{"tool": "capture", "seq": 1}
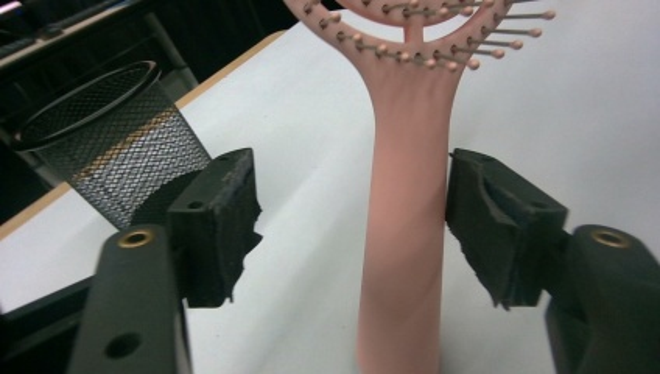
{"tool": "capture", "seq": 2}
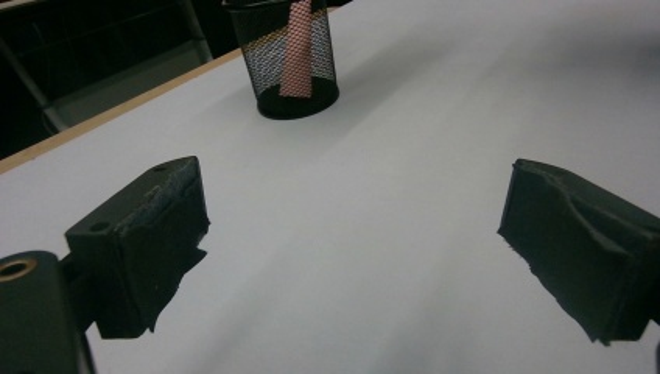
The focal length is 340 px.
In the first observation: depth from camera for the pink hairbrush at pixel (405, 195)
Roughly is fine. 9cm
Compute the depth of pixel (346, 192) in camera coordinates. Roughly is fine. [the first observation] 22cm
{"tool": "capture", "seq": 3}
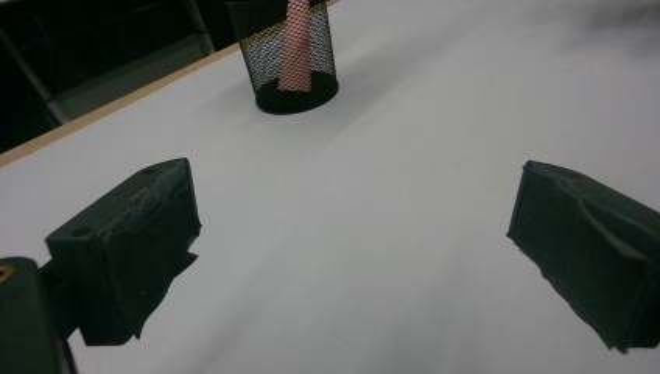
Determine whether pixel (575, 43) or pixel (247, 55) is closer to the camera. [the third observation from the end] pixel (575, 43)
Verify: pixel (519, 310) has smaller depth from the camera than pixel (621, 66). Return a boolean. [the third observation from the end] true
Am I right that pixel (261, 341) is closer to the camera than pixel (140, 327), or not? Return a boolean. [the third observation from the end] false
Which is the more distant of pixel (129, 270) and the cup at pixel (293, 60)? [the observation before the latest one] the cup at pixel (293, 60)
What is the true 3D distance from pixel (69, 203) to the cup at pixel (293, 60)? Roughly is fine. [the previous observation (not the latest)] 21cm
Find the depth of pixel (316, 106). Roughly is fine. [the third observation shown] 31cm
